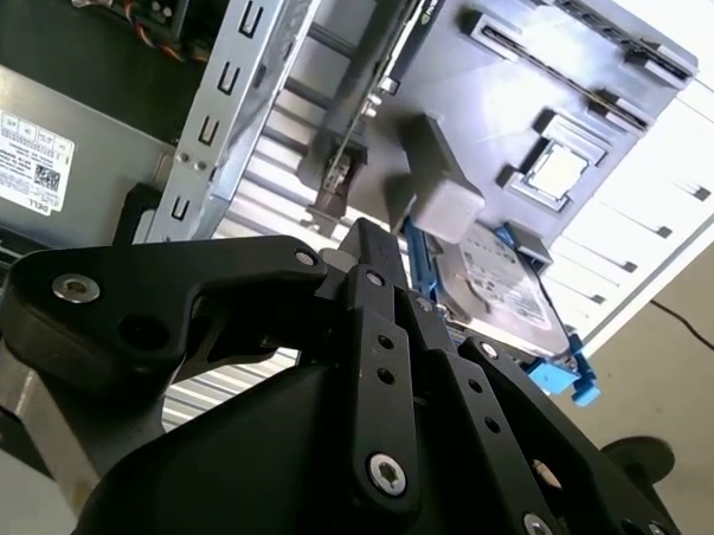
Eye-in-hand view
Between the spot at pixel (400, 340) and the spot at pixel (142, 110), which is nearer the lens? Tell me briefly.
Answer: the spot at pixel (400, 340)
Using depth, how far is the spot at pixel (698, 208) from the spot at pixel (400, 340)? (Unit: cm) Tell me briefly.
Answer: approx 40.4 centimetres
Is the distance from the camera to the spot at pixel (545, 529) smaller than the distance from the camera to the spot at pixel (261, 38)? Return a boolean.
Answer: True
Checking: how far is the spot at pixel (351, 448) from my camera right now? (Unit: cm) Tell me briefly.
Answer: 6.3 centimetres or so.
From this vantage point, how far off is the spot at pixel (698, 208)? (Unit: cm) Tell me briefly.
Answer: Depth: 38.7 centimetres.
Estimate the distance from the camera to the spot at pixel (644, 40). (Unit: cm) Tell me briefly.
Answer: I'd say 30.9 centimetres.
